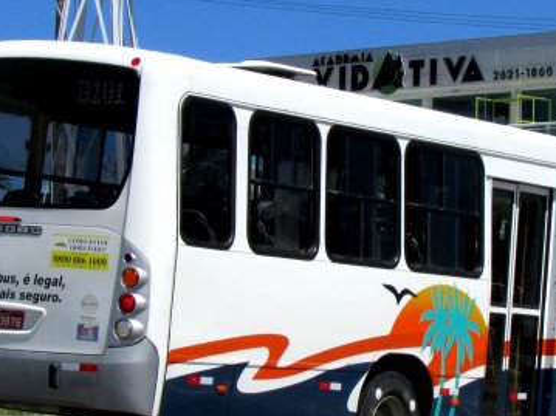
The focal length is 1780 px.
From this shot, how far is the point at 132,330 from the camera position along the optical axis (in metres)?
12.6

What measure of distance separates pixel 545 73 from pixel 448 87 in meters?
4.23

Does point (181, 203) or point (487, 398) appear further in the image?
point (487, 398)

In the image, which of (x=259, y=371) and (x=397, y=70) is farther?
(x=397, y=70)

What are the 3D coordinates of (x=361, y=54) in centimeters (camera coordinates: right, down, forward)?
(323, -591, 6870)

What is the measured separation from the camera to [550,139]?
17.2m

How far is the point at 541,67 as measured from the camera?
212ft

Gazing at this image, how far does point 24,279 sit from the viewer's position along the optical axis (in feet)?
42.8

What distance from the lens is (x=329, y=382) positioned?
14.2m

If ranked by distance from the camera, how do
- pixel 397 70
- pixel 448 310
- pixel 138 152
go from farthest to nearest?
pixel 397 70
pixel 448 310
pixel 138 152

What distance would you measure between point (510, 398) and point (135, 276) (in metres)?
5.15

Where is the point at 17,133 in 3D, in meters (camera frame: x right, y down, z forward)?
(-1.92, -0.55, 13.27)

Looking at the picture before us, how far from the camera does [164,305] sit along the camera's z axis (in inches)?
501

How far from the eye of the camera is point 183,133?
13.0 metres

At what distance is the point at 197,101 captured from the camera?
13083 mm

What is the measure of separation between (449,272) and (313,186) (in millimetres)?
2065

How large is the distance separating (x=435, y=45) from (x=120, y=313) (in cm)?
5615

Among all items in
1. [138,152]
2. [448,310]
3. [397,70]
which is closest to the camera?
[138,152]

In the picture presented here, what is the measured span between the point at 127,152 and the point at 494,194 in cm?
462

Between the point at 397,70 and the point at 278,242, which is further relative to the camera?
the point at 397,70

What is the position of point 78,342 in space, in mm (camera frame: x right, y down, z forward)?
(-1429, 965, 12778)

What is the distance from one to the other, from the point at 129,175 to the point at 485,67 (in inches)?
2139

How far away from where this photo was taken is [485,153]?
1610cm
